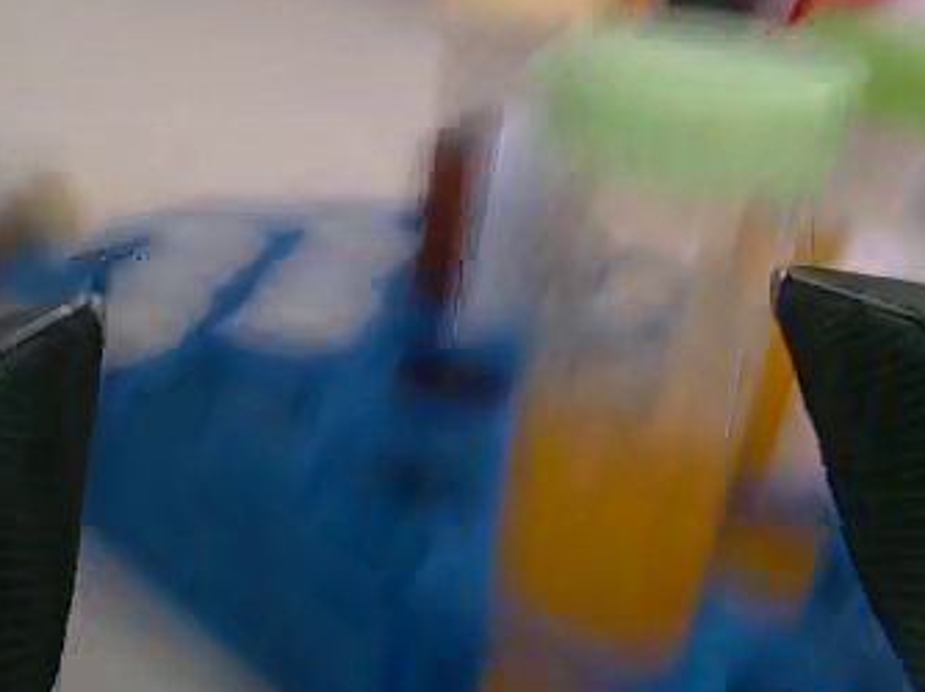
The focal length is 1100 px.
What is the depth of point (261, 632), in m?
0.18
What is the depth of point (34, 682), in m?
0.08
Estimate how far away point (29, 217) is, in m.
0.30
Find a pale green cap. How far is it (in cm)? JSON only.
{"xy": [688, 109], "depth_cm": 10.9}
